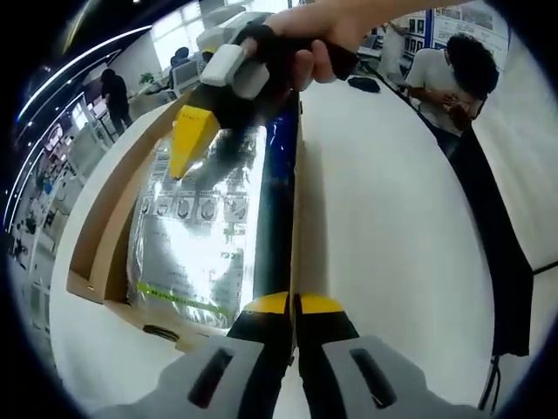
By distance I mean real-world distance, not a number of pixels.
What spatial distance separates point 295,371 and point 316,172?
0.238 meters

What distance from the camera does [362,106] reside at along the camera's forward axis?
35.8 centimetres

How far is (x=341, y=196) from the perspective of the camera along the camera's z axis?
22.2 cm

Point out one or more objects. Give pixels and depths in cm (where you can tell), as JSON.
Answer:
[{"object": "silvery foil pouch", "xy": [196, 236], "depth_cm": 12.6}, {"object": "open cardboard shoe box", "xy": [105, 236]}, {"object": "person", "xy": [453, 78]}]

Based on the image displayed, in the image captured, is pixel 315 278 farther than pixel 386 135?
No

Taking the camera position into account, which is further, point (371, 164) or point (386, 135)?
point (386, 135)

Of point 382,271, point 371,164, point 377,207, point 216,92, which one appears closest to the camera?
point 216,92

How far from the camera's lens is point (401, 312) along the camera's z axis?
0.140 metres

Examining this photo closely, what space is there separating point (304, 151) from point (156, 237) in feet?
0.765

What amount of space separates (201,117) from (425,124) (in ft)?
1.542

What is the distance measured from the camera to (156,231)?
0.400 feet

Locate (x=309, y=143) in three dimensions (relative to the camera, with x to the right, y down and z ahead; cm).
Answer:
(3.3, -11.4, 28.6)

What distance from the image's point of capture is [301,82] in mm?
132

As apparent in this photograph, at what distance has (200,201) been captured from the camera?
0.420ft

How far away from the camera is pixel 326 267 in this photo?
0.176 metres

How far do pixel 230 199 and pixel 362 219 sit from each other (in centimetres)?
14.7

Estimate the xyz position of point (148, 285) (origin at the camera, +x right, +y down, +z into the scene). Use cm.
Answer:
(-11.5, 5.9, 10.9)

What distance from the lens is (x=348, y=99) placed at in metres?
0.385
